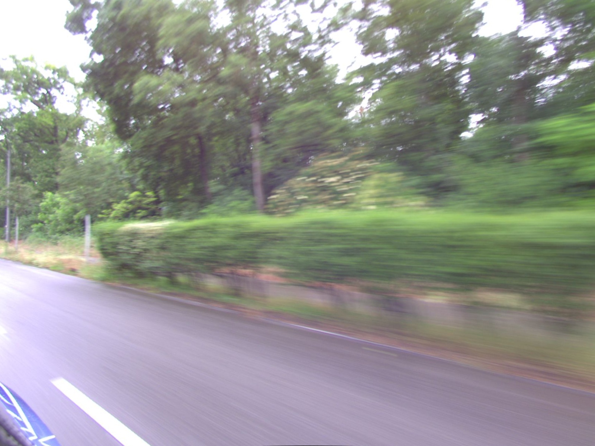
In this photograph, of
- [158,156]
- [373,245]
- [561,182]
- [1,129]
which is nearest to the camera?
[373,245]

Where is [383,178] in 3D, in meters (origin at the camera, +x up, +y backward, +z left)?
(1.42, -11.92, -2.78)

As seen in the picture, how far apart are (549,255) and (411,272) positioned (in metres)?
1.54

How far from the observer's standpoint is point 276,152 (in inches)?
633

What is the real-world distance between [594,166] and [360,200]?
256 inches

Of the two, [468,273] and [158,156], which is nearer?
[468,273]

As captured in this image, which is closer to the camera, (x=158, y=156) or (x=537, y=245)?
(x=537, y=245)

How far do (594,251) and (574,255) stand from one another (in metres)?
0.17

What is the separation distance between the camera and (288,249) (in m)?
6.18

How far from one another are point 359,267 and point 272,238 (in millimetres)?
1815

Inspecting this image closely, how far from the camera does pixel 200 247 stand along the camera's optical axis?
25.9 ft

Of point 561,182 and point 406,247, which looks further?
point 561,182

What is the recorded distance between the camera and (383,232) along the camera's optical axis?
16.3 feet

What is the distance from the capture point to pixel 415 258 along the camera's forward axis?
15.4 feet

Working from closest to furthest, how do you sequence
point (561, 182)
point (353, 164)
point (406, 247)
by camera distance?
point (406, 247), point (561, 182), point (353, 164)

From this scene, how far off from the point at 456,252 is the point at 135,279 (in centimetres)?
964

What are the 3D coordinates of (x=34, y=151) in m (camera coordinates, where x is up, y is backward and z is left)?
(10.05, -54.64, 37.62)

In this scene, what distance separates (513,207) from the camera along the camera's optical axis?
33.0 feet

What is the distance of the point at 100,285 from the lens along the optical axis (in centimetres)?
1165

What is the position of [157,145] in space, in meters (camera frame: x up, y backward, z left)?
(3.86, -19.30, 7.17)

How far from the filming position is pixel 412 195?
43.0 feet

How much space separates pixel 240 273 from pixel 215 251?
69 centimetres

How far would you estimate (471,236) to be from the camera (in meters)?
4.22
